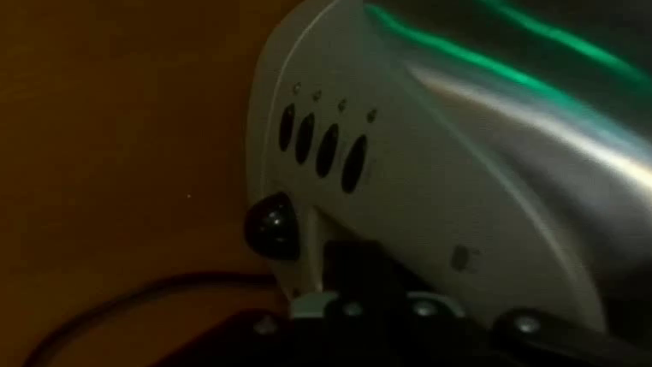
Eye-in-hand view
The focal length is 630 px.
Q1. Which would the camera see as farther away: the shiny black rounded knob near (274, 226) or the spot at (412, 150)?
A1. shiny black rounded knob near (274, 226)

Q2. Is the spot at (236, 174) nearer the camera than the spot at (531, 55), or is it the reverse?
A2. spot at (531, 55)

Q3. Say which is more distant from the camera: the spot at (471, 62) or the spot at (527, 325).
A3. spot at (471, 62)

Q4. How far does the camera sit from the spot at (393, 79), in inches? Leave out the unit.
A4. 7.0

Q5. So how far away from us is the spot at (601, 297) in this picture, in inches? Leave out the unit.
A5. 5.2

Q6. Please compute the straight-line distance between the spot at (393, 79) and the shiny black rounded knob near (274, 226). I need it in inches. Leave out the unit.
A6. 2.6

